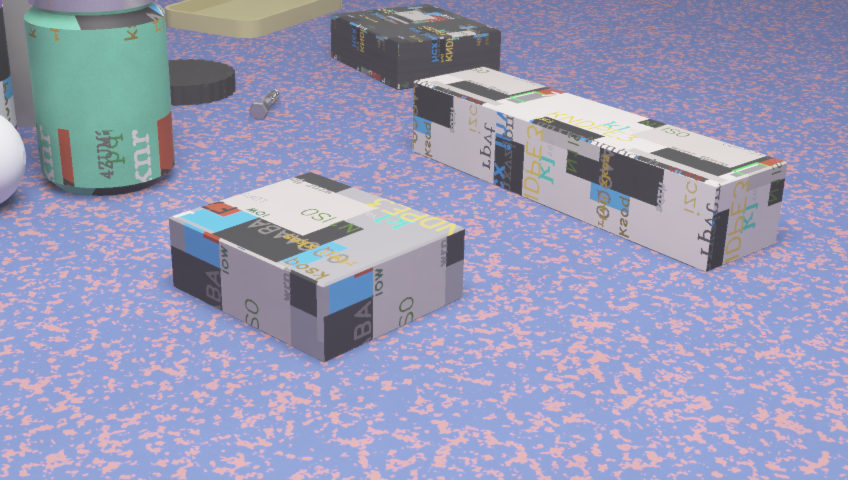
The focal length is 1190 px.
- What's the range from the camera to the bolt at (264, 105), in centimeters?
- ~63.4 cm.
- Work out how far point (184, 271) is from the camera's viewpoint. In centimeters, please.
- ~43.6 cm.
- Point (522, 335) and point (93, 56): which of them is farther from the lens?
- Point (93, 56).
